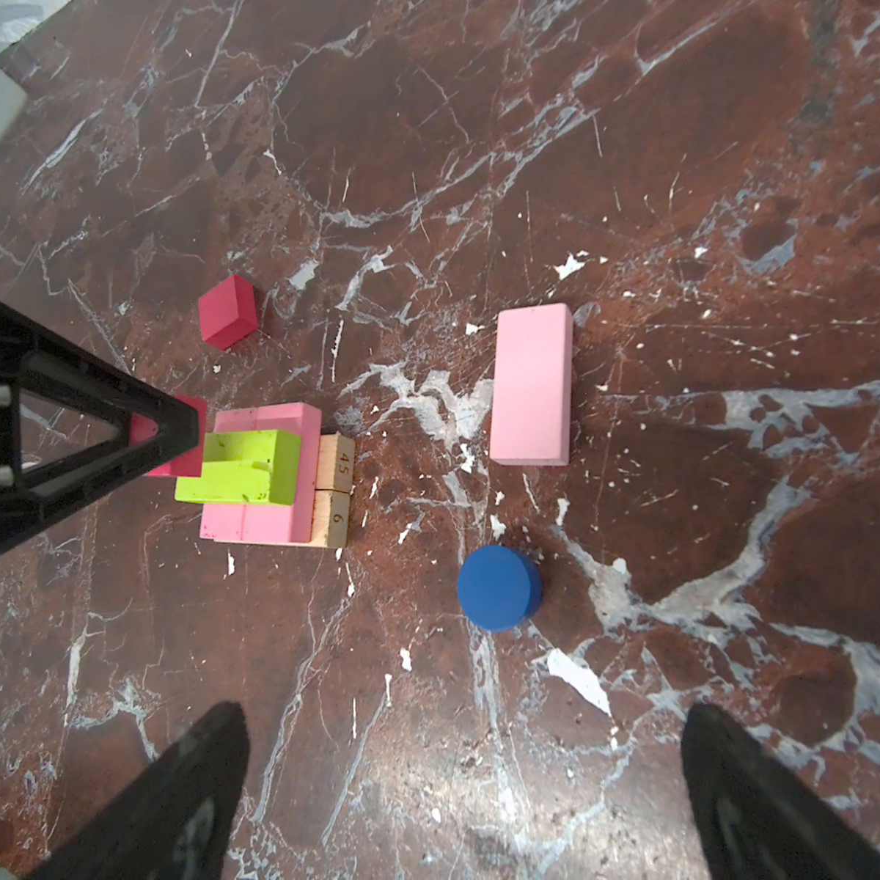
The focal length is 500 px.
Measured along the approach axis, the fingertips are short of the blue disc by 0.085 meters.
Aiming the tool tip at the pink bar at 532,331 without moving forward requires 0.033 meters to the right and 0.034 meters up.
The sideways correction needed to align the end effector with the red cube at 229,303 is 0.131 meters to the left.
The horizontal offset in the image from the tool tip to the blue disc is 0.017 meters to the right.
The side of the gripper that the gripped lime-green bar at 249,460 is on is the left.
